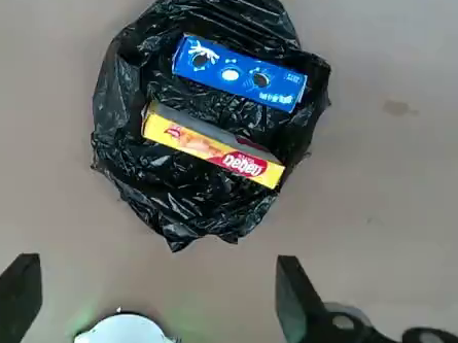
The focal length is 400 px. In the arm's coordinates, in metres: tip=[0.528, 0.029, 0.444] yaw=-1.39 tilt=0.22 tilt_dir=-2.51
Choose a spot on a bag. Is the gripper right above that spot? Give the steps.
Bag: at (159, 190)
Where the gripper would land: (151, 71)
Offset right in the image ≈ 0.006 m
Offset up in the image ≈ -0.174 m
Image right, in the arm's axes = (cos(yaw), sin(yaw)) = (cos(-1.39), sin(-1.39)) = (0.180, -0.984)
Image up, in the arm's axes = (-sin(yaw), cos(yaw)) = (0.984, 0.180)
Move = offset right · image right + offset up · image up = 0.006 · (0.180, -0.984) + (-0.174) · (0.984, 0.180) = (-0.170, -0.037) m
New position = tip + move = (0.528, 0.029) + (-0.170, -0.037) = (0.358, -0.008) m
Distance to move = √((-0.170)² + (-0.037)²) = 0.174 m
Lined up (within 0.02 m)? 0.174 ≥ 0.02, so no
